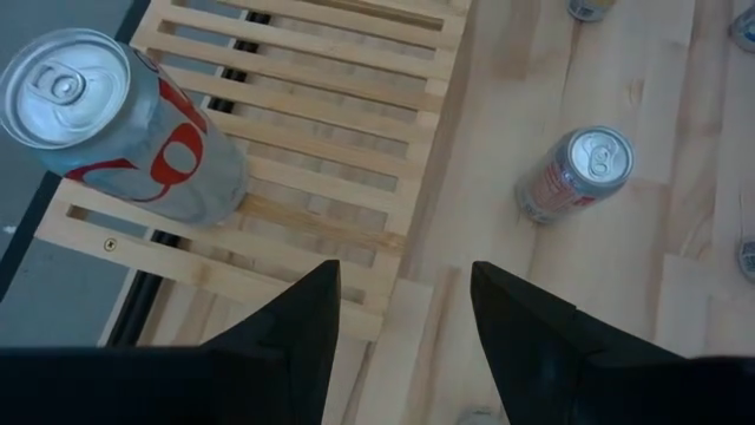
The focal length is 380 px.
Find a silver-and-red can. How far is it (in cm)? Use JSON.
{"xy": [96, 108], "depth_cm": 14.9}
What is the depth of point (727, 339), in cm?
39.3
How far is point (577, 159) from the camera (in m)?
0.316
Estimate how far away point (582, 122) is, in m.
0.455
